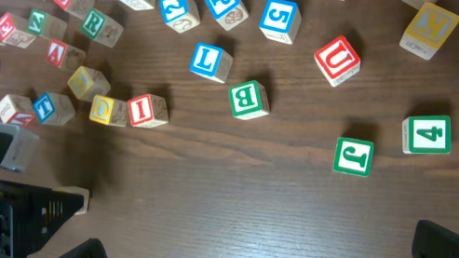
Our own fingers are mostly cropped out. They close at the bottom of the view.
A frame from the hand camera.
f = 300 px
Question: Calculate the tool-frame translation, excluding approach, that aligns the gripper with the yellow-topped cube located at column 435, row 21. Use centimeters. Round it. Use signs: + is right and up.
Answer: 15, 6

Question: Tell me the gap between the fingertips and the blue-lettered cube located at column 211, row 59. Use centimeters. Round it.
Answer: 24

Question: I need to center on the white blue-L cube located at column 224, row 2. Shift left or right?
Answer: left

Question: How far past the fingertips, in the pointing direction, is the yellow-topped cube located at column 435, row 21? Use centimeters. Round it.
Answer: 19

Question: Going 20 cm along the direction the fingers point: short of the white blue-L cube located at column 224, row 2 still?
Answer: yes

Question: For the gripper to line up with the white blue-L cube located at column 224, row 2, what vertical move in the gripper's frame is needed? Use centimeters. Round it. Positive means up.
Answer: 8

